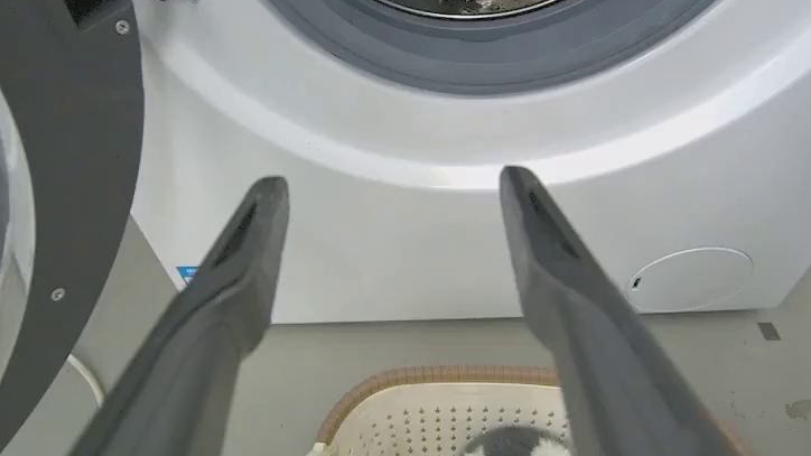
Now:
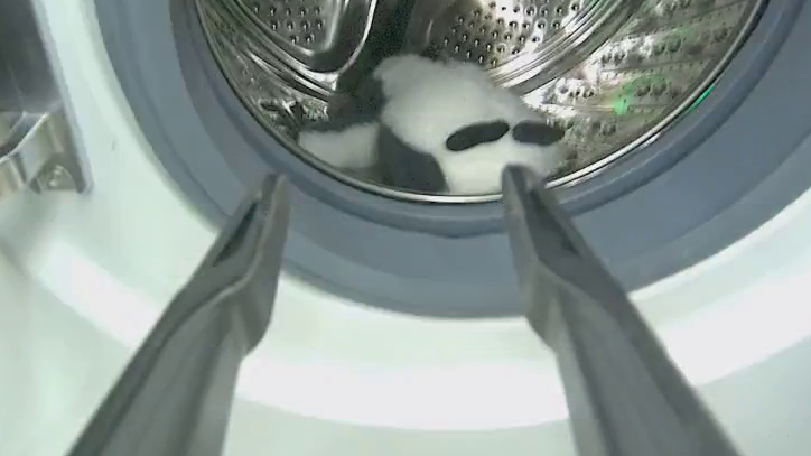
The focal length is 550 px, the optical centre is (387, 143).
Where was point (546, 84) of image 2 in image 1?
out of view
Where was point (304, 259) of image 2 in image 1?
[355, 46]
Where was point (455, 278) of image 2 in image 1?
[476, 62]
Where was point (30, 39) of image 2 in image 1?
out of view
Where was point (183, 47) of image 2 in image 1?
out of view
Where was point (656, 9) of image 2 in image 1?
out of view
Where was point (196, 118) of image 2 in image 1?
out of view
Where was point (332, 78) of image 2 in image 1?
out of view
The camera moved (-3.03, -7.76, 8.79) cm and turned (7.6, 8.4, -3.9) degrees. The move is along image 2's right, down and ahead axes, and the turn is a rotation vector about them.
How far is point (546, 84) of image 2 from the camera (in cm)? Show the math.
Match in image 1: out of view, so can't triangulate
Depth by eye: about 63.1 cm
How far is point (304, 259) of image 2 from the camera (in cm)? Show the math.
Match in image 1: (355, 46)
Lens distortion: small
With the camera's turn undone = (355, 46) rotated by (-7.6, -8.4, 3.9) degrees = (278, 114)
Disparity in y = 114 - 259 = -145 px
Pixels from centre = 114 - 143 = -29 px
Depth = (focal length * move down - pixels from centre * move ahead) / disparity = (550 * (-7.76) - (-29) * 8.79) / (-145) = (-4268 - (-254.91)) / (-145) = -4013.09 / (-145) = 27.7 cm
